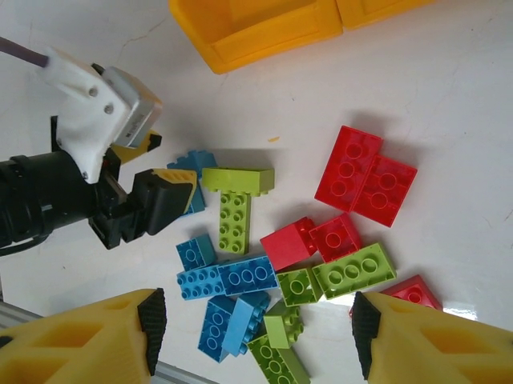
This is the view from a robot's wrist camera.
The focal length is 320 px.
Input: If someone named the wrong side of the blue brick at 252,304 for the green brick at 365,268 from the camera's view, which side would a correction say: left or right?
Output: Right.
Input: From the camera's viewpoint, would 'go right of the blue brick at 252,304' be a good hint for finding the green brick at 365,268?
Output: Yes.
Input: Compared with the red lego at 289,246, does the blue brick at 252,304 have more room between it and the photo's top edge?
Output: Yes.
Input: Scanning the photo from top to bottom, do you reach the red lego at 289,246 before the blue brick at 252,304?
Output: Yes.
